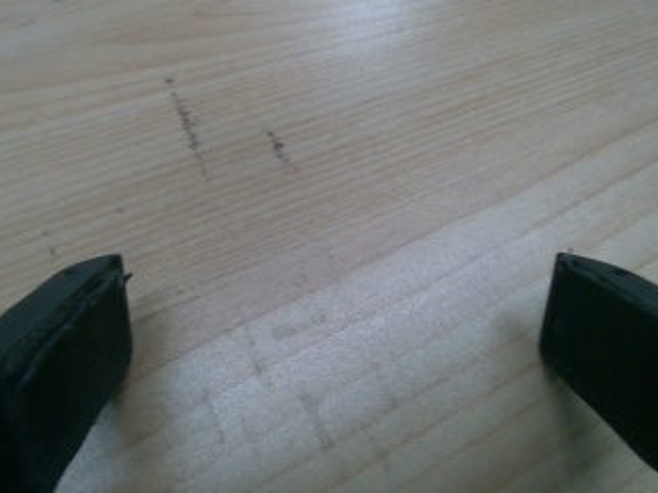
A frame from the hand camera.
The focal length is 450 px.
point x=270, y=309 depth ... 10.2 centimeters.
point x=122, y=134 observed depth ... 12.2 centimeters.
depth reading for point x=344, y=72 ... 13.8 centimeters.
